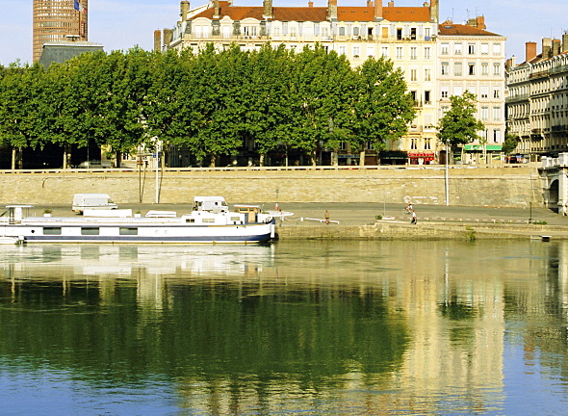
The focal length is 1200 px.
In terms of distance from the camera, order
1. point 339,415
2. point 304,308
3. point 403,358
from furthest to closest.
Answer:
point 304,308
point 403,358
point 339,415

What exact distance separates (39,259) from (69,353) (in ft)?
107

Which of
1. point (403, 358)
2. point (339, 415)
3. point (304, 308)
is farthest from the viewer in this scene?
point (304, 308)

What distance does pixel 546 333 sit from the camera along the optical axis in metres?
48.5

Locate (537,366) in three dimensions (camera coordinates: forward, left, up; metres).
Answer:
(41.48, -8.82, -5.51)

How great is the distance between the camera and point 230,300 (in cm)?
5695

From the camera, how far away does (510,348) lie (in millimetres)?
45026

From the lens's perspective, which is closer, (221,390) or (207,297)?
(221,390)

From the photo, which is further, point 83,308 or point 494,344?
point 83,308

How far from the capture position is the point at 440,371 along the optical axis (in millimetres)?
40736

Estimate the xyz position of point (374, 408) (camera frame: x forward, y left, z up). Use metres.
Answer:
(35.27, -2.65, -5.89)

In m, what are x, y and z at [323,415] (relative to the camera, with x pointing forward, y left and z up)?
(34.49, -1.15, -5.94)

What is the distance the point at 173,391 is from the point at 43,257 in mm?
41199

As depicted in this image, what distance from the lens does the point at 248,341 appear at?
151ft

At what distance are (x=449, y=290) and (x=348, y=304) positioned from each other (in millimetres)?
7157

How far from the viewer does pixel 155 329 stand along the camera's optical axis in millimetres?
49045

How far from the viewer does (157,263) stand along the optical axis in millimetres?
73421

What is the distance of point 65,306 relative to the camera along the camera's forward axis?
182 ft

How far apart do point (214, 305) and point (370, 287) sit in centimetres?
972

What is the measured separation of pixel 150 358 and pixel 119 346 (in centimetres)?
297

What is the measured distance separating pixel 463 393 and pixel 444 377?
2.44 metres

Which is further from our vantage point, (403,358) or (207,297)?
(207,297)

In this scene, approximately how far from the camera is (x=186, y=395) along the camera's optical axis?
37.0 meters
